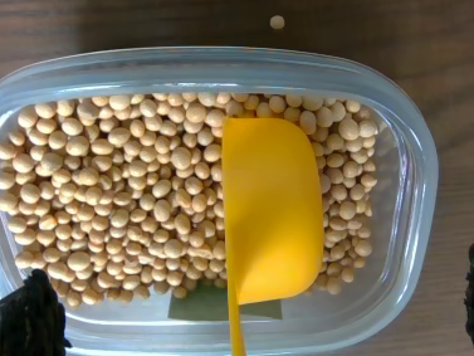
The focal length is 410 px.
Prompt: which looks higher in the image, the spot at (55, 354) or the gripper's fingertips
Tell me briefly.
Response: The gripper's fingertips are higher in the image.

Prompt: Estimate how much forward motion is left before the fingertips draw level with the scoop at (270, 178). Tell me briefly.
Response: Around 4.3 centimeters to go.

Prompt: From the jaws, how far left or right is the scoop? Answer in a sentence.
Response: It comes to 0.7 centimeters right.

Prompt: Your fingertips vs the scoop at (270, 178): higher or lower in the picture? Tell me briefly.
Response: The fingertips are lower in the picture.

